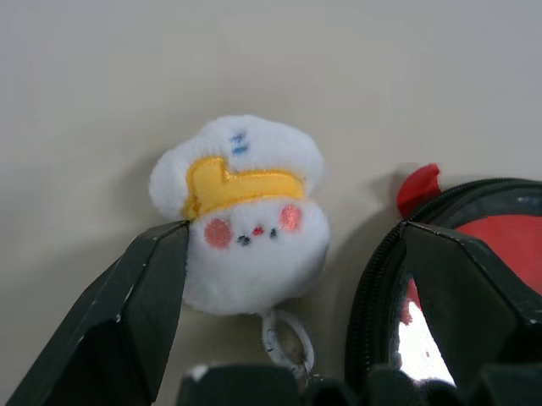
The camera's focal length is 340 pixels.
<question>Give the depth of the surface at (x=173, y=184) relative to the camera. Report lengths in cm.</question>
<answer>about 10.8 cm</answer>
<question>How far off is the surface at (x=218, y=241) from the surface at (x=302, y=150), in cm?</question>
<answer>about 4.3 cm</answer>
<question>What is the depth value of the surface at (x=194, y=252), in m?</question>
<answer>about 0.101 m</answer>
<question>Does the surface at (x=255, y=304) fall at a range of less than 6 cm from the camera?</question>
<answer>no</answer>
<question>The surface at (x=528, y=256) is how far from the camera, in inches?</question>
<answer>about 5.4 in</answer>
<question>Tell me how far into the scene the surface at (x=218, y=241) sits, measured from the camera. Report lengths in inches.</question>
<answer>about 3.9 in</answer>
